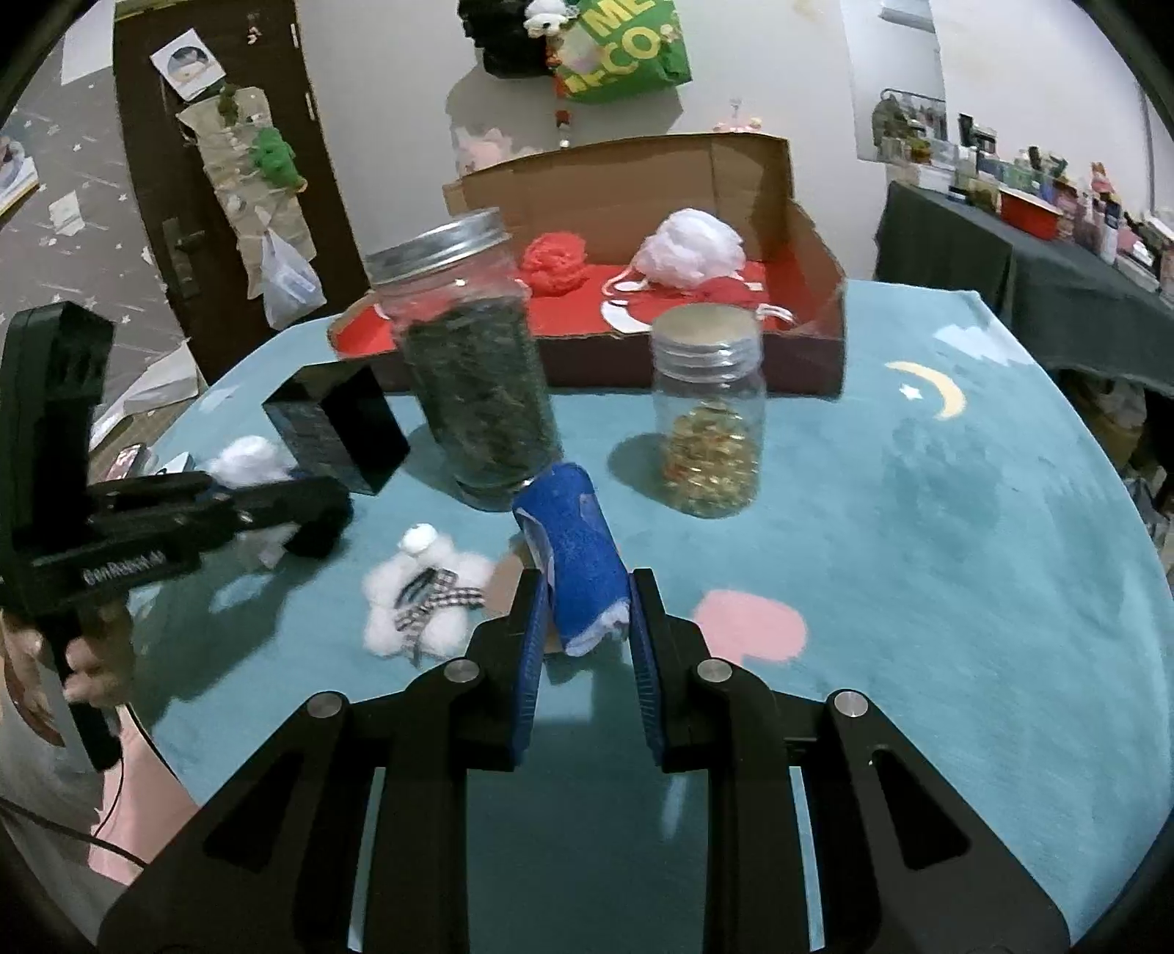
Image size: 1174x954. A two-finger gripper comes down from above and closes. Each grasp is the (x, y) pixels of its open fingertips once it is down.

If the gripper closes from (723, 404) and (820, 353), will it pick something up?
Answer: No

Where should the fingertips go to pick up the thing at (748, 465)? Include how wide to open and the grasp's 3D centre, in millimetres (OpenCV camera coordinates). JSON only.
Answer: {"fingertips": [[627, 396], [792, 396]], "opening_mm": 64, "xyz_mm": [48, -28, 167]}

